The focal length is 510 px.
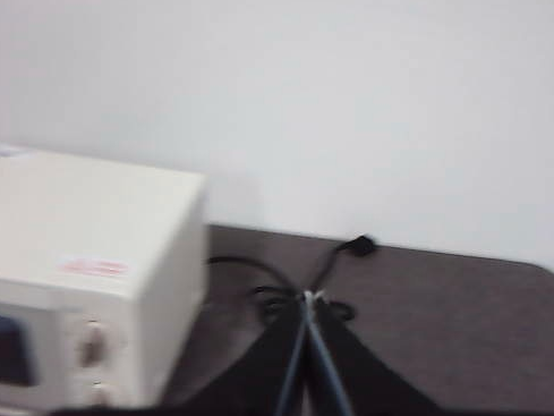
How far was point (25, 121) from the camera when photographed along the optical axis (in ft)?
2.58

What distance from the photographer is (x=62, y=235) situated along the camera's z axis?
46.1cm

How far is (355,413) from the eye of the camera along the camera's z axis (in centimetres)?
7.6

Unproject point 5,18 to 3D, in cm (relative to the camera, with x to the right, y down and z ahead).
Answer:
(-35.9, -25.1, 70.4)

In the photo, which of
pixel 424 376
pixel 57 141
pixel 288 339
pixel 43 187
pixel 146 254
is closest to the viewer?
pixel 288 339

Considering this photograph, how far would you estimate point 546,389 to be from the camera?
1.990ft

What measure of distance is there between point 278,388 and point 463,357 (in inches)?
24.76

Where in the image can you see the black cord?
(278, 274)

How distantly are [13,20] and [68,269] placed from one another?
17.68 inches

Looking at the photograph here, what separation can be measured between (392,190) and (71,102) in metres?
0.49

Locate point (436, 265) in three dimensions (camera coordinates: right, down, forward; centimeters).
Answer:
(25.6, 9.3, 80.5)

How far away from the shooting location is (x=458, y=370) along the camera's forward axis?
0.62m

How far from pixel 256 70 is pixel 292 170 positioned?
162mm

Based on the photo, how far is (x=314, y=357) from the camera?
106 mm

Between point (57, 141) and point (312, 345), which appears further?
point (57, 141)

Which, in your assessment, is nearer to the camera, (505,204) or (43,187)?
(43,187)

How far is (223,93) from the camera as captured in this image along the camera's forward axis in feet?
2.38

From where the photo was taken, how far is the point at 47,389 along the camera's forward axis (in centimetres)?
47.8
